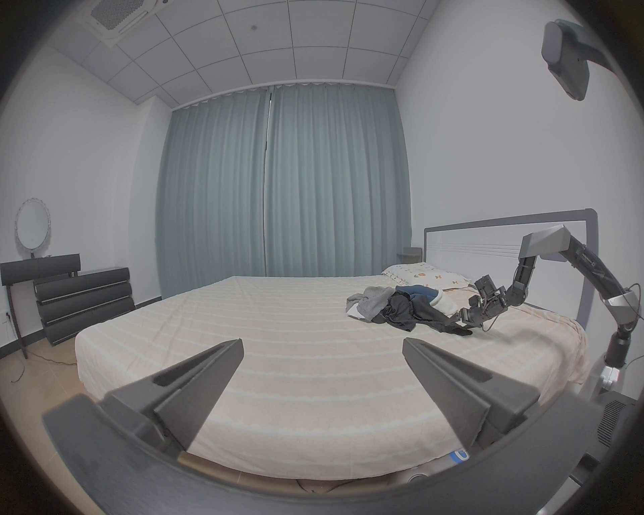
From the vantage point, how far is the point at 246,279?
152.2 cm

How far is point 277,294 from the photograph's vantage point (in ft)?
3.54

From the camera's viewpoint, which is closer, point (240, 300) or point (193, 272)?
point (240, 300)

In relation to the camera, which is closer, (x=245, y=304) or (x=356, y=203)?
(x=245, y=304)

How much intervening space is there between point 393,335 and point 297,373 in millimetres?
350

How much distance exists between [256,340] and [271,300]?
1.408 ft

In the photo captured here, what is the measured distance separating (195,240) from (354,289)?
76.72 inches

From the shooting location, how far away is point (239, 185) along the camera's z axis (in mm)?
1802

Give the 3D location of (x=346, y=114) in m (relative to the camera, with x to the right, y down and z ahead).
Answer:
(0.310, -1.761, 1.762)

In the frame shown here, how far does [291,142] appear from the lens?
177.5 cm

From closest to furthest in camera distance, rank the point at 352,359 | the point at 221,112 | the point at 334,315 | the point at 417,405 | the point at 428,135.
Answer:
the point at 417,405 → the point at 352,359 → the point at 334,315 → the point at 428,135 → the point at 221,112

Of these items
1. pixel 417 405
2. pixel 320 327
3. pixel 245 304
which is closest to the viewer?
pixel 417 405

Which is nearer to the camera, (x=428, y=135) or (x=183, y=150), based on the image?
(x=428, y=135)

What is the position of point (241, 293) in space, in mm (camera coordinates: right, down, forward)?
(-525, 237, 1075)

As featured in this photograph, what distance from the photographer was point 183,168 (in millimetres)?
1764

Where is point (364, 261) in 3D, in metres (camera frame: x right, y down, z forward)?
(0.485, 0.043, 1.918)

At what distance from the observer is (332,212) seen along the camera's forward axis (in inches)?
73.34

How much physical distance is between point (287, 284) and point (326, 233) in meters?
0.78

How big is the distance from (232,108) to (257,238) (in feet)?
6.04

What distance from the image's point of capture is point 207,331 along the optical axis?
1.822ft

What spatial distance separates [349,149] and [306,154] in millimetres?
495

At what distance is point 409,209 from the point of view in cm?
188.9

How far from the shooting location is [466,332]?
0.47m
